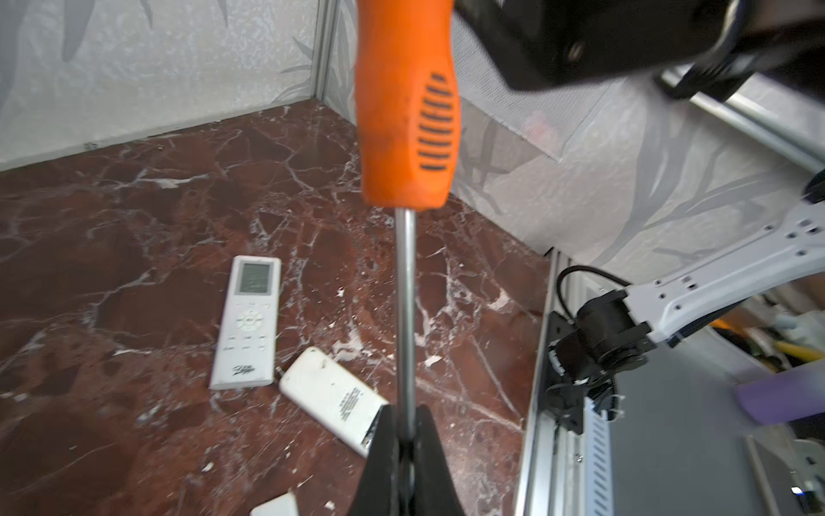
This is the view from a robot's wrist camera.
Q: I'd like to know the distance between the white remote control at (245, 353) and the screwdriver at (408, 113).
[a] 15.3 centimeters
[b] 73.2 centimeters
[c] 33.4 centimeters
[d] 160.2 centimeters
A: c
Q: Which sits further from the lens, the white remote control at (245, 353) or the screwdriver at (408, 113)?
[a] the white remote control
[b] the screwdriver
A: a
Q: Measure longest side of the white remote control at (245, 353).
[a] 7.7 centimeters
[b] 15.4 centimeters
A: b
